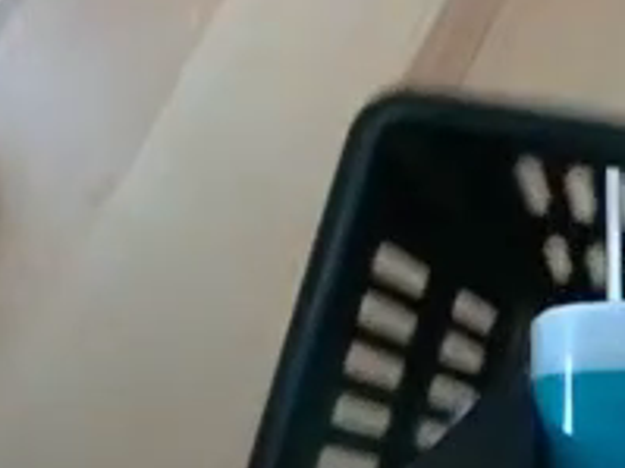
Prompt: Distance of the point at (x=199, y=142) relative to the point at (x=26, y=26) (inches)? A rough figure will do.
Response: 2 inches

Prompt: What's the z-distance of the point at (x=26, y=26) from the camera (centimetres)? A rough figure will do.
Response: 24 centimetres

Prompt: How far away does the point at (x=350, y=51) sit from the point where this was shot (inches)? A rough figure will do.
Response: 8 inches

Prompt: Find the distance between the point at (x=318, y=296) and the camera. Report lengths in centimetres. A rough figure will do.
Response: 13 centimetres

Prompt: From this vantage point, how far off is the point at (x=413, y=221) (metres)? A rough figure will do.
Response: 0.14 metres

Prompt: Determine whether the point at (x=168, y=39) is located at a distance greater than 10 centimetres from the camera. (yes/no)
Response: yes

